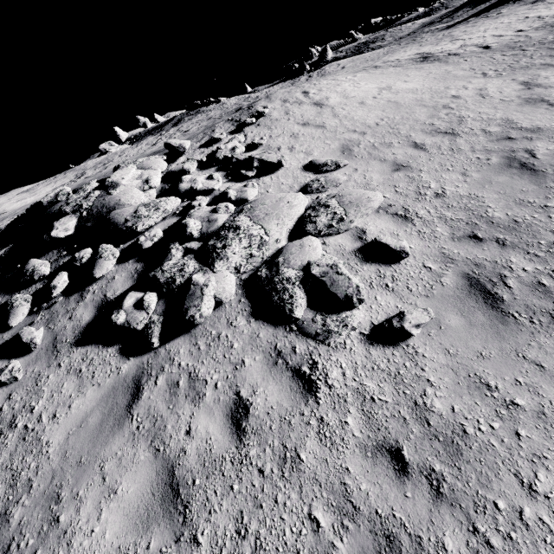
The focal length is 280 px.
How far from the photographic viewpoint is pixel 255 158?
8430 millimetres

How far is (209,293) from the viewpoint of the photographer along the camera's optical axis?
205 inches

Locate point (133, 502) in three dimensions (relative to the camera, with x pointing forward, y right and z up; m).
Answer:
(3.50, -1.81, -2.85)

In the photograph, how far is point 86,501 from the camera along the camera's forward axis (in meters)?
3.63

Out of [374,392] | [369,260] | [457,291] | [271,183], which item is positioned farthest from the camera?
[271,183]

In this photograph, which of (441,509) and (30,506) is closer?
(441,509)

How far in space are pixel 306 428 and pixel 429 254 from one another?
12.4 ft

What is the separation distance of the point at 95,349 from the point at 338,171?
23.7 ft

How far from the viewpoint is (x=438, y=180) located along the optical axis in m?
6.63

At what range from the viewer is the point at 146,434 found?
13.3ft

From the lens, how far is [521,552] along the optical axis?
2.45 metres

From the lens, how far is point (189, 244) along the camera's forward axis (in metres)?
6.45

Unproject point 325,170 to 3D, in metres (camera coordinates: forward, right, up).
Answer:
(7.77, 1.37, 2.97)

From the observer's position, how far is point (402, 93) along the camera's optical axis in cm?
1115

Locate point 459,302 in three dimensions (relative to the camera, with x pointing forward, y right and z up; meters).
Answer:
(4.33, 2.85, -0.40)

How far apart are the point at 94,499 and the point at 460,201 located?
26.8ft

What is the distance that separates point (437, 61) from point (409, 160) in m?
13.1

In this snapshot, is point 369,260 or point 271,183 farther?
point 271,183

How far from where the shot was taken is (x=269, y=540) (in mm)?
2967

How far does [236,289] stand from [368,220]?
10.7ft

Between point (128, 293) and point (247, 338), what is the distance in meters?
3.26

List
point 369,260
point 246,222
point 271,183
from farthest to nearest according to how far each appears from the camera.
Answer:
point 271,183 → point 246,222 → point 369,260

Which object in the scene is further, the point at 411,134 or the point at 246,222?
the point at 411,134
